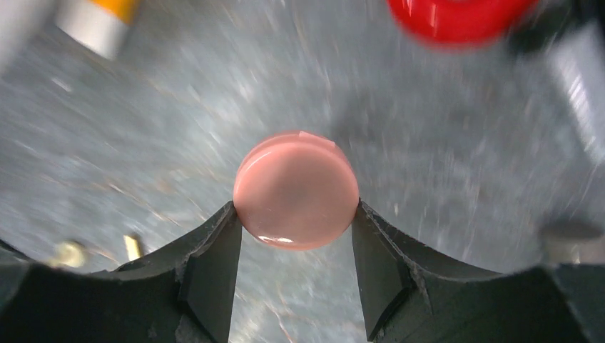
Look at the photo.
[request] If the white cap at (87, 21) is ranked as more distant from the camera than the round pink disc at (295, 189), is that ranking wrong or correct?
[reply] correct
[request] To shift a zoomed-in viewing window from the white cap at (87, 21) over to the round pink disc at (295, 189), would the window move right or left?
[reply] right
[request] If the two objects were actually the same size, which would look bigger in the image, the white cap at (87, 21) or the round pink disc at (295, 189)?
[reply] the round pink disc
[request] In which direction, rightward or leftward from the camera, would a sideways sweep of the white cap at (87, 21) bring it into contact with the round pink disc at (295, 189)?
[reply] rightward
